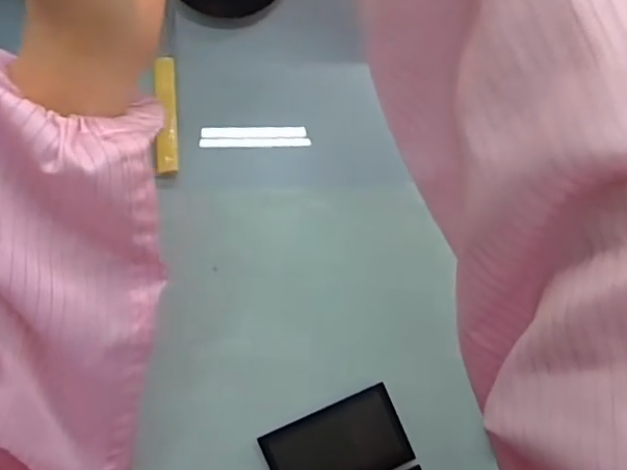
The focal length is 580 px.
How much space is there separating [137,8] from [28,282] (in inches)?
4.50

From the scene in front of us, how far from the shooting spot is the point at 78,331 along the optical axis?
0.788 ft

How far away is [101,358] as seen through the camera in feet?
0.829

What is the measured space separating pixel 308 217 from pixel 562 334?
0.587 feet

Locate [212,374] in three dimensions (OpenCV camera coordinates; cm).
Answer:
(-6.3, 8.6, 35.0)

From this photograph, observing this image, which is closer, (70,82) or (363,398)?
(70,82)

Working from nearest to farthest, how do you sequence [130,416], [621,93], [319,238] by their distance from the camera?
1. [621,93]
2. [130,416]
3. [319,238]

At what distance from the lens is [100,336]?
0.249m

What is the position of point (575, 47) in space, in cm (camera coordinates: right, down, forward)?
(8.4, -6.1, 20.1)

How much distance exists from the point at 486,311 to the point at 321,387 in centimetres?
13.3

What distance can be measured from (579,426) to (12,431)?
0.229 meters

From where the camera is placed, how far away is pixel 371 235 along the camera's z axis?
0.368m

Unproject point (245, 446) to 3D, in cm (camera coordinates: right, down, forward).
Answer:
(-4.2, 13.1, 35.0)

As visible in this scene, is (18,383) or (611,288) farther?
(18,383)

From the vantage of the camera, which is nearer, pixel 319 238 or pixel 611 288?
pixel 611 288

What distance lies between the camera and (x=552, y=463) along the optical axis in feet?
0.698

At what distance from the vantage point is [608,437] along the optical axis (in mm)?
198

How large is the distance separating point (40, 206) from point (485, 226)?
17.7 cm

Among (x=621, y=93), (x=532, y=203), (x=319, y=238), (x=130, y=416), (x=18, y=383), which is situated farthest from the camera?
(x=319, y=238)

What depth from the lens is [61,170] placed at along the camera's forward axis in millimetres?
201

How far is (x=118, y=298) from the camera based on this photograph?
253 millimetres

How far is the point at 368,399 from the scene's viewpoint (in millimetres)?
364

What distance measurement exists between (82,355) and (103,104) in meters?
0.107
